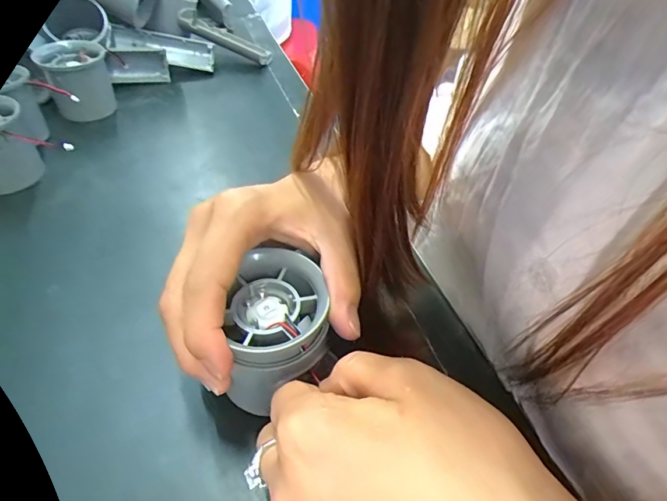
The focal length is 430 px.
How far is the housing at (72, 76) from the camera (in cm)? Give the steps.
Edges: (65, 40), (82, 122)
Real span ≈ 7.4 cm
Span in the image = √((82 − 65)² + (122 − 40)²) = 84 px
Distance from the camera = focal length × real span ÷ span in the image = 430 × 7.4 ÷ 84 = 37.9 cm
